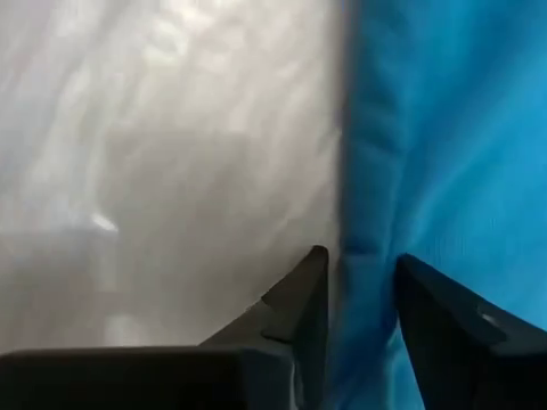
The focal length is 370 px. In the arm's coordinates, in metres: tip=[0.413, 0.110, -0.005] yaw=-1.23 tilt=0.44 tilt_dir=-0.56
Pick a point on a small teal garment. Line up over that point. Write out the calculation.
Small teal garment: at (517, 142)
Going straight down, the gripper lands at: (360, 273)
Gap right in the picture ≈ 0.049 m
Gap up in the picture ≈ 0.039 m
Picture right, in the arm's axes = (cos(yaw), sin(yaw)) = (cos(-1.23), sin(-1.23)) = (0.334, -0.942)
Picture up, in the arm's axes = (-sin(yaw), cos(yaw)) = (0.942, 0.334)
Move = gap right × picture right + gap up × picture up = 0.049 × (0.334, -0.942) + 0.039 × (0.942, 0.334) = (0.053, -0.033) m
Target = tip + move = (0.413, 0.110) + (0.053, -0.033) = (0.466, 0.077) m
Distance to move = √(0.053² + (-0.033)²) = 0.062 m
Lined up to begin with (within 0.02 m)? 0.062 ≥ 0.02, so no
